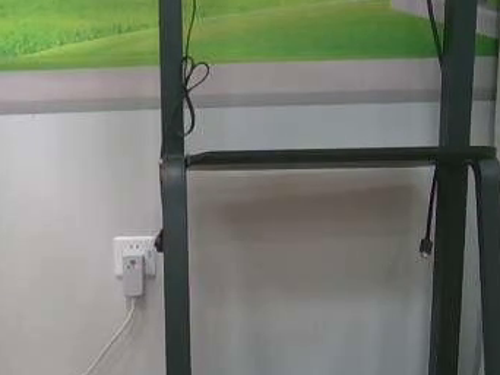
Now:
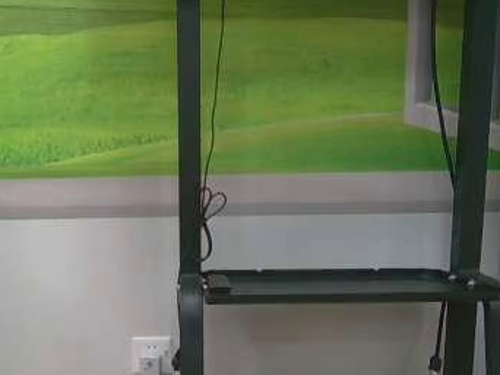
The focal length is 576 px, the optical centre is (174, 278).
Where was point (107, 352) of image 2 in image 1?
[88, 254]
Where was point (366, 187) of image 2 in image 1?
[352, 76]
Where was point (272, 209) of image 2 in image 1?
[257, 100]
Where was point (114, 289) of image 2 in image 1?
[95, 187]
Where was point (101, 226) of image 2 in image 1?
[81, 121]
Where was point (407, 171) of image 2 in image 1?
[393, 58]
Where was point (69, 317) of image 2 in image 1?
[48, 218]
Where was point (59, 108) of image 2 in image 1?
out of view
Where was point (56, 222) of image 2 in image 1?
[33, 117]
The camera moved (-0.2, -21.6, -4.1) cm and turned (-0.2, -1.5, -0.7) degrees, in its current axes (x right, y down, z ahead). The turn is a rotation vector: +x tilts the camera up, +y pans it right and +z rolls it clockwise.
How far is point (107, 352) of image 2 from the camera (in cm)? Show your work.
In image 1: (88, 254)
Lens distortion: small
Without the rotation = (88, 254) rotated by (0.2, 1.5, 0.7) degrees = (104, 251)
Parallax in y = 251 − 352 = -101 px
Pixels from centre = 251 − 278 = -27 px
Depth = (focal length × move down − pixels from centre × move ahead) / parallax = (576 × (-21.6) − (-27) × (-4.1)) / (-101) = (-12441.6 − 110.7) / (-101) = -12552.3 / (-101) = 124.3 cm
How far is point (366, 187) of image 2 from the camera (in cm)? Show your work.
In image 1: (352, 76)
Lens distortion: small
Without the rotation = (352, 76) rotated by (0.2, 1.5, 0.7) degrees = (371, 74)
Parallax in y = 74 − 187 = -113 px
Pixels from centre = 74 − 278 = -204 px
Depth = (focal length × move down − pixels from centre × move ahead) / parallax = (576 × (-21.6) − (-204) × (-4.1)) / (-113) = (-12441.6 − 836.4) / (-113) = -13278 / (-113) = 117.5 cm
